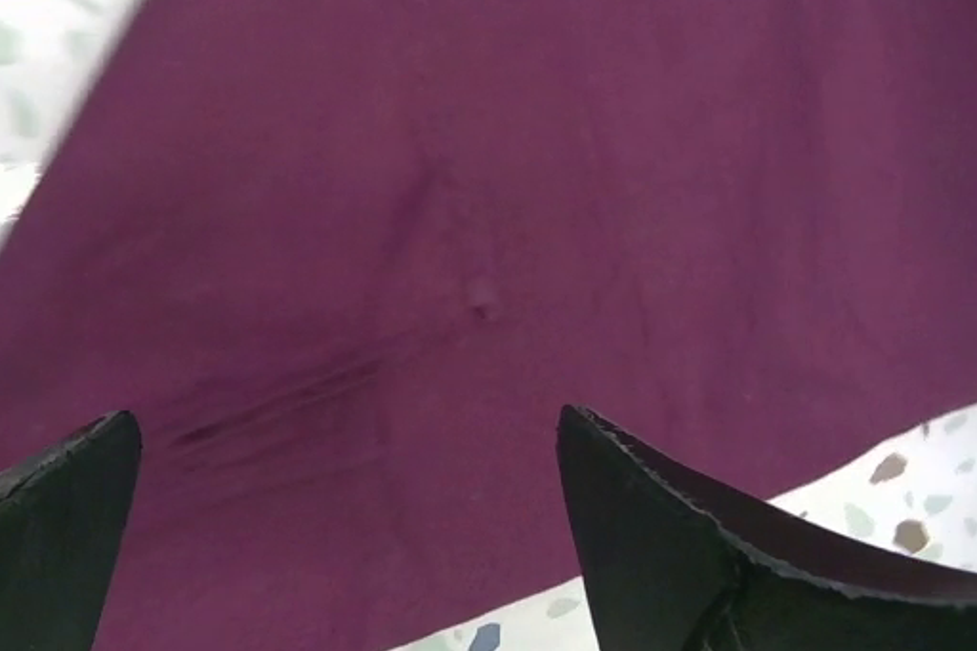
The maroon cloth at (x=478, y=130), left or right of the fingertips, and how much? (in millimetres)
right by 41 mm
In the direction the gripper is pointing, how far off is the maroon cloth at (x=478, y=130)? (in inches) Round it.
6 in
